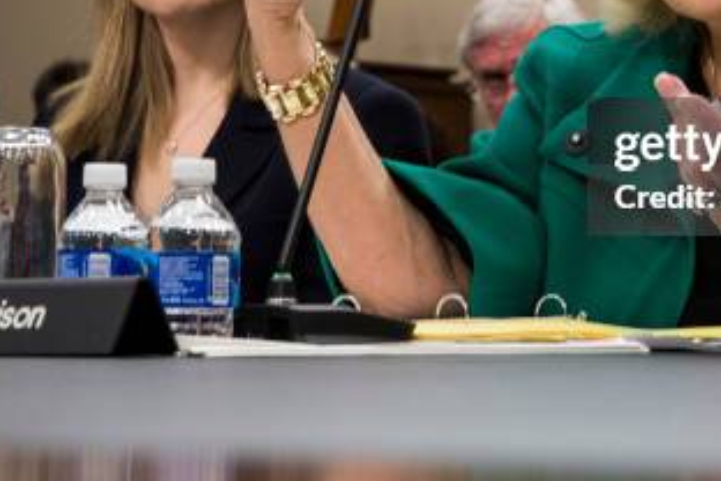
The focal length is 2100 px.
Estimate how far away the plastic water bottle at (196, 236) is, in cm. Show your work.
Opposite edges: (196, 157), (196, 335)
Real size ≈ 15.8 cm
Size in the image = 335 - 157 = 178 px
Distance = focal length · real size / size in the image = 2100 · 15.8 / 178 = 186.4 cm
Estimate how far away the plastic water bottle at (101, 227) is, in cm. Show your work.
Opposite edges: (106, 161), (106, 277)
Real size ≈ 11.6 cm
Size in the image = 277 - 161 = 116 px
Distance = focal length · real size / size in the image = 2100 · 11.6 / 116 = 210.0 cm
